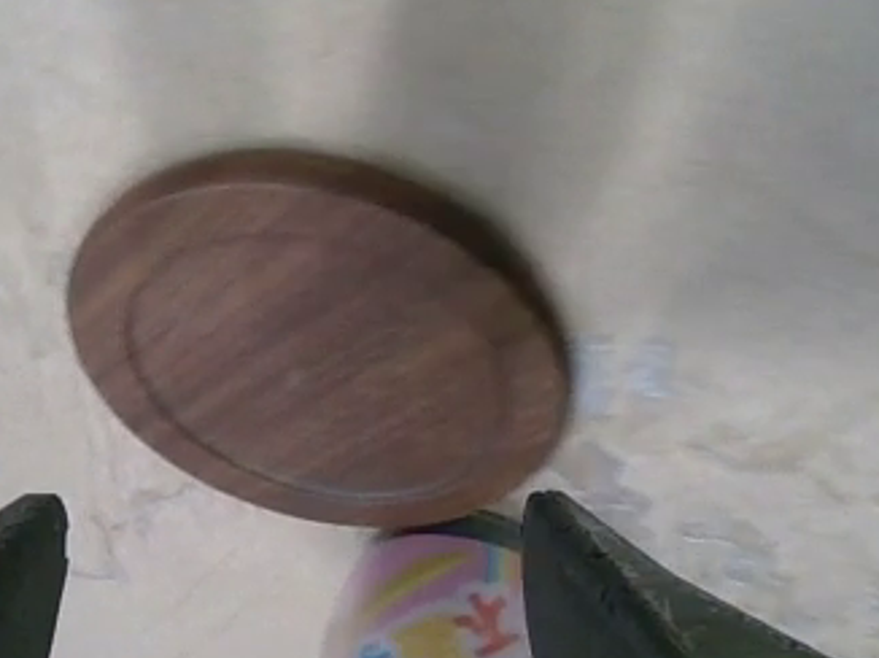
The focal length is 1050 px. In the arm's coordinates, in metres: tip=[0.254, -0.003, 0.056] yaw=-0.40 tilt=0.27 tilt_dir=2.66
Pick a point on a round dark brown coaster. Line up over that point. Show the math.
Round dark brown coaster: pixel (303, 324)
Going straight down, the gripper lands at: (359, 330)
Error right in the image: about -0.010 m
Error up in the image: about -0.001 m
Image right, in the arm's axes = (cos(yaw), sin(yaw)) = (cos(-0.40), sin(-0.40)) = (0.921, -0.389)
Image up, in the arm's axes = (-sin(yaw), cos(yaw)) = (0.389, 0.921)
Move = error right * image right + error up * image up = -0.010 * (0.921, -0.389) + (-0.001) * (0.389, 0.921) = (-0.010, 0.003) m
New position = tip + move = (0.254, -0.003) + (-0.010, 0.003) = (0.244, 0.000) m
Length of the move = sqrt((-0.010)^2 + 0.003^2) = 0.010 m
Already lined up (within 0.02 m)? 0.010 < 0.02, so yes
